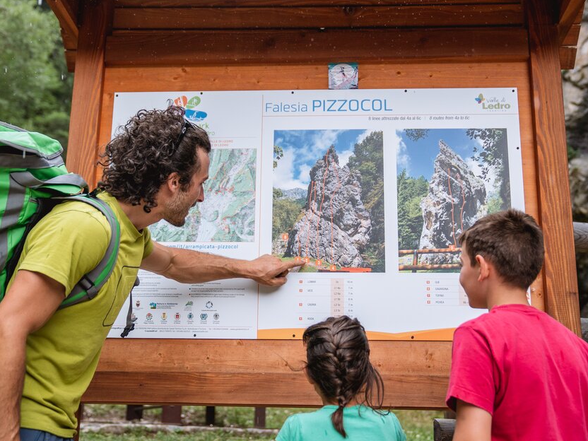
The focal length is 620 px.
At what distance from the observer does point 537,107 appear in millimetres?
3026

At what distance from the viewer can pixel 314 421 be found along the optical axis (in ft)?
7.40

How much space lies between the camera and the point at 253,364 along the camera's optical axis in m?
2.87

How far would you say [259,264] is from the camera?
115 inches

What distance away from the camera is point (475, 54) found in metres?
3.12

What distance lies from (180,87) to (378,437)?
1953 mm

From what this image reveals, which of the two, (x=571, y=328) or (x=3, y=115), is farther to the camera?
(x=3, y=115)

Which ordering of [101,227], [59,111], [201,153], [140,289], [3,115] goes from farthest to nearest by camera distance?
[59,111]
[3,115]
[140,289]
[201,153]
[101,227]

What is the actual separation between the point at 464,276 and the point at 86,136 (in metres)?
1.95

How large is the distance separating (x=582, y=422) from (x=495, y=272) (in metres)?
0.53

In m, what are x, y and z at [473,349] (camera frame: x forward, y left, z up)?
(1.95, -0.56, -0.40)

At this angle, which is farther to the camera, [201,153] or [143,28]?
[143,28]

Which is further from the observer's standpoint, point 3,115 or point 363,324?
point 3,115

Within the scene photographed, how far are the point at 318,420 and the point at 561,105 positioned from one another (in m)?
1.93

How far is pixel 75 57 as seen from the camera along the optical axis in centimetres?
335

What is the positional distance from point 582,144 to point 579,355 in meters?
13.0

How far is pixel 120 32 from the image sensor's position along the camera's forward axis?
10.6ft

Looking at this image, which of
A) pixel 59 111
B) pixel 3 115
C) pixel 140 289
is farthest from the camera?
pixel 59 111

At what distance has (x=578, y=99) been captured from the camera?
13.5 meters

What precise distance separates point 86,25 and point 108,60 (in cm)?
21

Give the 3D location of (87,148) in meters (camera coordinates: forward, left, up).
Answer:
(3.07, 1.03, 0.36)

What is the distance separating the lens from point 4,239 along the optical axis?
1.95 meters

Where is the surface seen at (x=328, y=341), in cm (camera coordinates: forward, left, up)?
(243, -13, -47)
